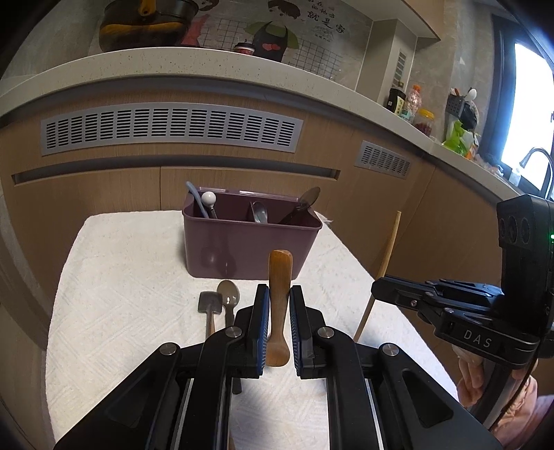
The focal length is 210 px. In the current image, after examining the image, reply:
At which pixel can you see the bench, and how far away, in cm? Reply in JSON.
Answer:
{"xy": [104, 277], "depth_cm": 23.1}

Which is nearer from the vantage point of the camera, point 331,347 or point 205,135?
point 331,347

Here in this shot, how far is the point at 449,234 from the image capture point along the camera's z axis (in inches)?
22.83

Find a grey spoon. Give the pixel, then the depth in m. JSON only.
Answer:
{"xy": [229, 298], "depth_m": 0.277}

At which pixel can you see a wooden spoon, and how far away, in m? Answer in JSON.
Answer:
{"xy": [279, 277], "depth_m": 0.119}

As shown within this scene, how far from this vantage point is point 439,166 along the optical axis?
0.59 m

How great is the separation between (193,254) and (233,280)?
0.07m

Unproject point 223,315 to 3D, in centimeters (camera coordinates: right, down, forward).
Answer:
(-6.9, 10.4, 25.5)

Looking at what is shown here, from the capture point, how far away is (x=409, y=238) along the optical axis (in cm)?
75.1

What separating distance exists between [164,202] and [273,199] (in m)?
0.25

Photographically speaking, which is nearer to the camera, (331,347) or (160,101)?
(331,347)

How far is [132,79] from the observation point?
233 mm

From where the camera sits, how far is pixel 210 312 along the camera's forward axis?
0.25m

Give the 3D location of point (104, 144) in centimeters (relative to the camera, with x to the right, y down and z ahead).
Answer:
(-32.9, -17.0, 27.7)

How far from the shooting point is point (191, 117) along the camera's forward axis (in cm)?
32.9

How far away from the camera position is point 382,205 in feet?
2.28

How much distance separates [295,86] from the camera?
0.34 metres

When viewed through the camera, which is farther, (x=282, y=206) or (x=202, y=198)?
(x=282, y=206)

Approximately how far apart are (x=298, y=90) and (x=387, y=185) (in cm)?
46.1

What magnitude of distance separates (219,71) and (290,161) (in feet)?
0.84

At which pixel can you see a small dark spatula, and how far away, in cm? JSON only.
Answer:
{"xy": [210, 305], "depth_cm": 25.8}
